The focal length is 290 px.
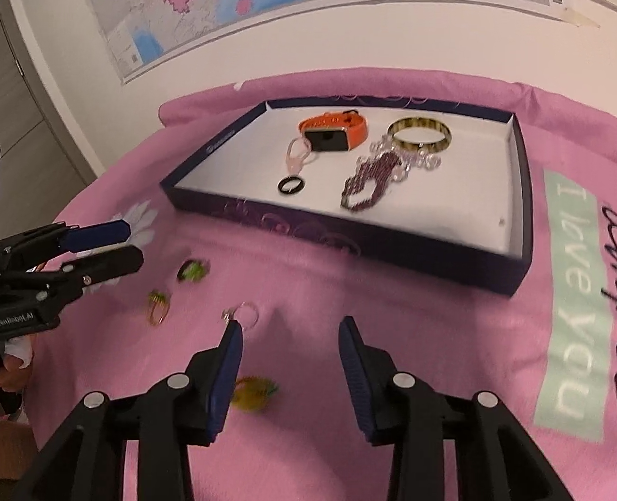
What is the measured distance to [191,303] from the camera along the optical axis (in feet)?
0.589

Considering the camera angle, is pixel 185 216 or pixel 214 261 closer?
pixel 214 261

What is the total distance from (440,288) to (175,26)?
60.1 centimetres

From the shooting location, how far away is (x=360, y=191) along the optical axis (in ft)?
0.694

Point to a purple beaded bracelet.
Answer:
(370, 187)

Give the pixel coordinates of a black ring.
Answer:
(290, 184)

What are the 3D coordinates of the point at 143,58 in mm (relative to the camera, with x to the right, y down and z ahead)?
(-374, -455, 482)

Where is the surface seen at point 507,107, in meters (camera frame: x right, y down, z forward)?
(0.225, -0.160, 0.238)

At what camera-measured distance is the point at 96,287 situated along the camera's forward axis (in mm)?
218

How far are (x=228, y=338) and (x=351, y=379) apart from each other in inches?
1.86

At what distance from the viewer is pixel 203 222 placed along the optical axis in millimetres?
238

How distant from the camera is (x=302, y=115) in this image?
32.0cm

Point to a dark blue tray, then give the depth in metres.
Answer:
(382, 243), 0.152 metres

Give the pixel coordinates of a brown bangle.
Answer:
[420, 140]

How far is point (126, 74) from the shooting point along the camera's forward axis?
554mm

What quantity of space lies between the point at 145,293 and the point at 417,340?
0.629 feet

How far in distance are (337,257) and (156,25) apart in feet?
1.985

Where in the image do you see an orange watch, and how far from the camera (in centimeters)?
(335, 128), 24.3 centimeters

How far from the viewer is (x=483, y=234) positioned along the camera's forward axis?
0.522ft

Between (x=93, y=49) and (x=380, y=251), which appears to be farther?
(x=93, y=49)

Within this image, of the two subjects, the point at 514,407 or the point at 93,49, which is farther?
the point at 93,49

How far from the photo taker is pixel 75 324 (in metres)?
0.191
